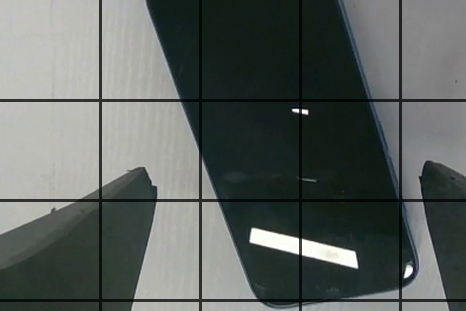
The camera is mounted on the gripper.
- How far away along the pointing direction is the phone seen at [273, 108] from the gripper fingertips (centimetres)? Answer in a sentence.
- The phone seen at [273, 108] is 3 cm ahead.
